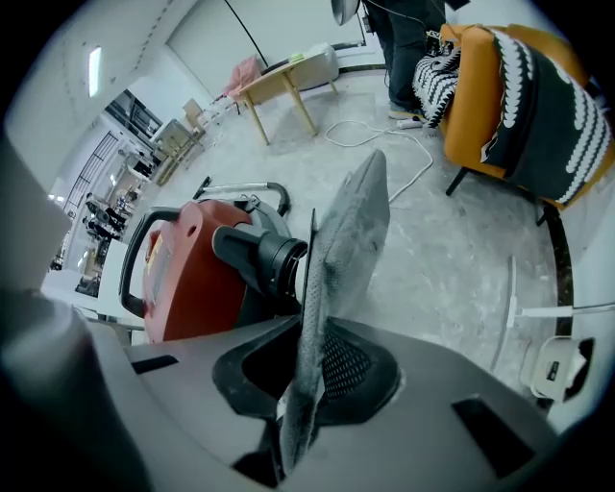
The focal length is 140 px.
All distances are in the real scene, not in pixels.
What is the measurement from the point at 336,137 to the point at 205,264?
0.96 meters

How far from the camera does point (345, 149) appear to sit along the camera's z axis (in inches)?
26.95

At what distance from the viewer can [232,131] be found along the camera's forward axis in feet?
5.42

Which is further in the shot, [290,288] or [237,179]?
[237,179]

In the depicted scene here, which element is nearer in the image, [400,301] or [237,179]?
[400,301]

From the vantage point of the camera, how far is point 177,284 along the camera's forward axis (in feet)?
0.29

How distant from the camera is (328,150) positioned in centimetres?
72.5

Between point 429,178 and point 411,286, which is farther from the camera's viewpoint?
point 429,178

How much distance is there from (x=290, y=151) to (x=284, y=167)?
0.522ft

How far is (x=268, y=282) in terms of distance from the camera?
0.12 meters

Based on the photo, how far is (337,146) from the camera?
712 mm

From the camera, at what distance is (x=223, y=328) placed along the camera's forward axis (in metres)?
0.12

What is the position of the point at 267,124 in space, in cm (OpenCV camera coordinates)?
(-40.8, -127.4, 121.0)

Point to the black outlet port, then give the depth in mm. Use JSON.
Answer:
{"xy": [265, 255], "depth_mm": 118}

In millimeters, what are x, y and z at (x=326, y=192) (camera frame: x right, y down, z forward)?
(85, -247, 626)

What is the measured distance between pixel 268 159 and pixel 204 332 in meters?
1.07

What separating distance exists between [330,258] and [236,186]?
1008 mm

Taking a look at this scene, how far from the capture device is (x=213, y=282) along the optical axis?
109 mm
